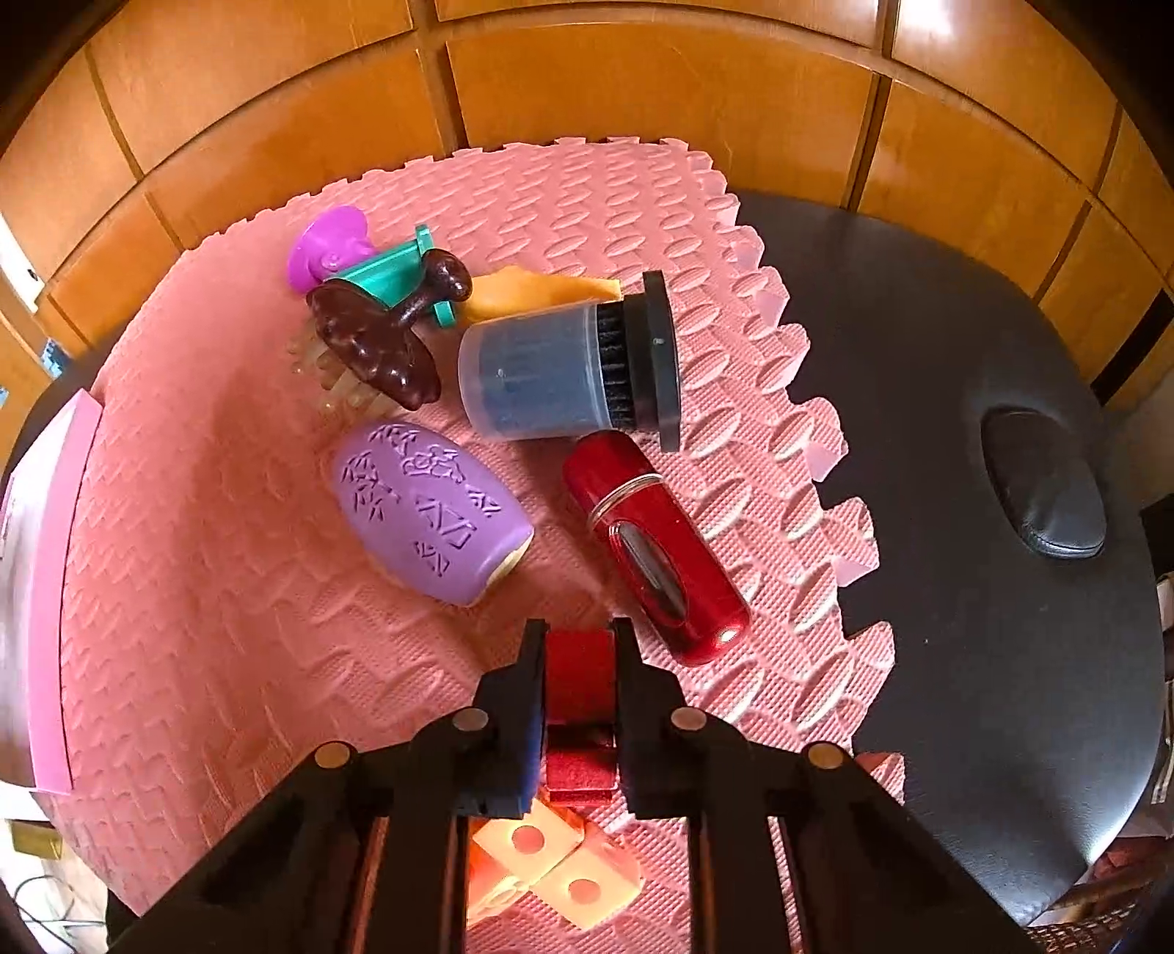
If this image were projected onto a thin screen and watched from behind the screen, would the orange block at pixel [543, 859] appear to the right or left of the purple cup?
A) right
B) left
=> B
If the grey capped brush at pixel [565, 370] stays put and the purple cup is nudged sideways toward it, is the purple cup nudged right or left?
A) right
B) left
=> A
After a left-right flip of the image, is the brown scalp brush at pixel [374, 340] to the left or right of the red cylinder at pixel [660, 543]?
A) right
B) left
=> A
Suppose the robot wants the brown scalp brush at pixel [374, 340] dead centre in its view. Should it rotate the camera left or right?
A) left
B) right
=> A
